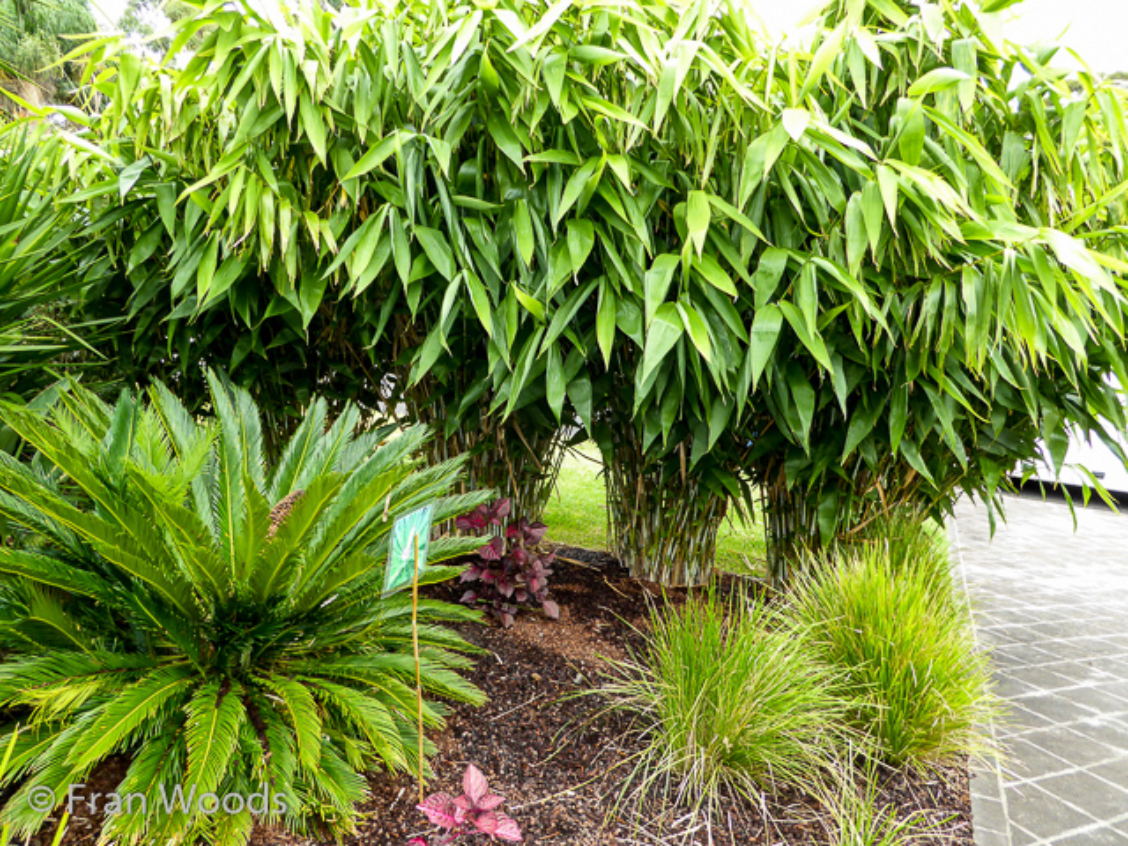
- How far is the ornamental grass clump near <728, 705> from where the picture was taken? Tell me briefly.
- Roughly 2.13 m.
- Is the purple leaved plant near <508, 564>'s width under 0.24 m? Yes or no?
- no
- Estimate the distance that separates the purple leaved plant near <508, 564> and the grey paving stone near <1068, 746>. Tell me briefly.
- Looks like 2.01 m.
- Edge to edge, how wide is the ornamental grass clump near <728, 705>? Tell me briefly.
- Probably around 0.68 m.
